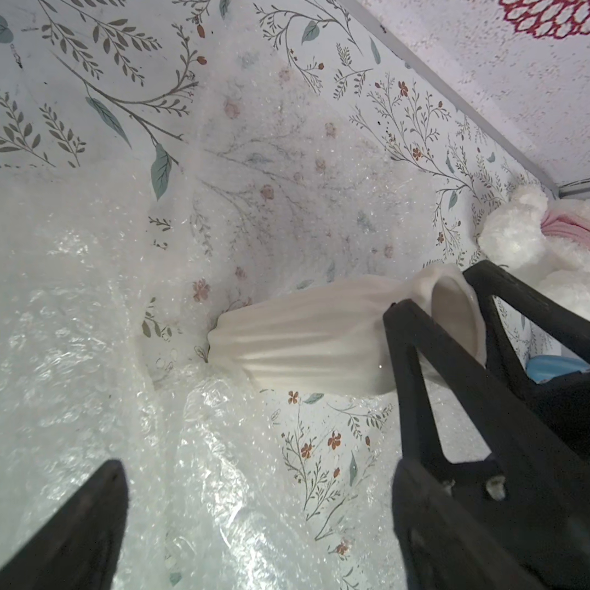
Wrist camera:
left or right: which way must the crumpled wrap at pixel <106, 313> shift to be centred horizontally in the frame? right
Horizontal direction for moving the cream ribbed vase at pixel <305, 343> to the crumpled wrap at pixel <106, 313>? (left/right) left
